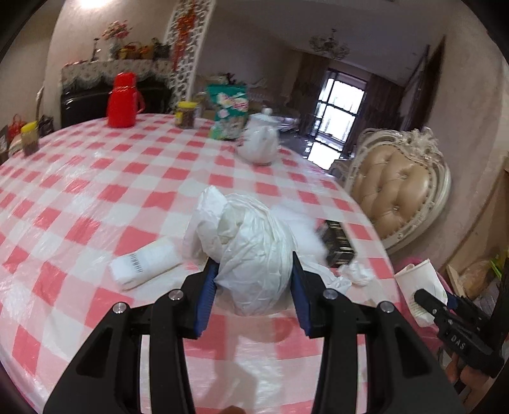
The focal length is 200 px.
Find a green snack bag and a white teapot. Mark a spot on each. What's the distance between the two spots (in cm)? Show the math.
Green snack bag: at (230, 101), depth ≈ 63.4 cm
White teapot: at (258, 141), depth ≈ 51.9 cm
Difference across the image ≈ 22.7 cm
Depth difference = 63.4 − 51.9 = 11.5 cm
Total distance = √(difference across the image² + depth difference²) = √(22.7² + 11.5²) = 25.4 cm
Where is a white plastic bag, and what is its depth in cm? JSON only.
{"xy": [251, 245], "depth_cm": 9.0}
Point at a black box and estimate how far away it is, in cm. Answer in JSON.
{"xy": [340, 250], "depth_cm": 28.9}
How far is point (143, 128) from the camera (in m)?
0.653
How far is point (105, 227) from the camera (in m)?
0.250
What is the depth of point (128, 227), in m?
0.268
